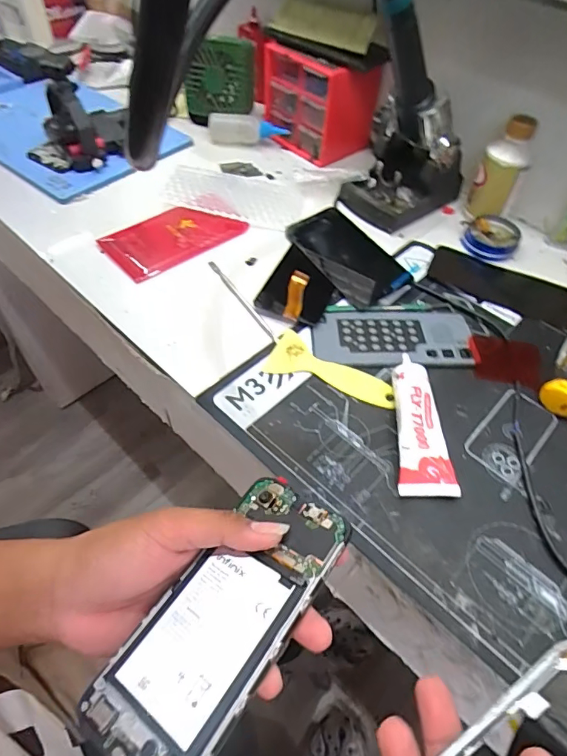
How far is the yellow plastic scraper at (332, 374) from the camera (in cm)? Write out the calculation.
Endpoints: (266, 359), (394, 399)
Physical span: about 12.3 cm
Span in pixels = sqrt((394 - 266)^2 + (399 - 359)^2) = 134 px
Focal length: about 470 px
Depth = focal length * physical span / span in pixels = 470 * 12.3 / 134 = 43.1 cm
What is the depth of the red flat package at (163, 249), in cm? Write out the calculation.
Endpoints: (119, 268), (239, 220)
Physical span: about 14.6 cm
Span in pixels = sqrt((239 - 119)^2 + (268 - 220)^2) = 129 px
Depth = focal length * physical span / span in pixels = 470 * 14.6 / 129 = 53.2 cm
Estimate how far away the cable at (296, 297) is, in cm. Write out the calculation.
Endpoints: (300, 271), (289, 321)
Physical span: about 4.9 cm
Span in pixels = sqrt((300 - 289)^2 + (321 - 271)^2) = 51 px
Depth = focal length * physical span / span in pixels = 470 * 4.9 / 51 = 45.2 cm
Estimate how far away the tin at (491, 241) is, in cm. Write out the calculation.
Endpoints: (461, 238), (521, 238)
Physical span: about 7.2 cm
Span in pixels = 521 - 461 = 60 px
Depth = focal length * physical span / span in pixels = 470 * 7.2 / 60 = 56.4 cm
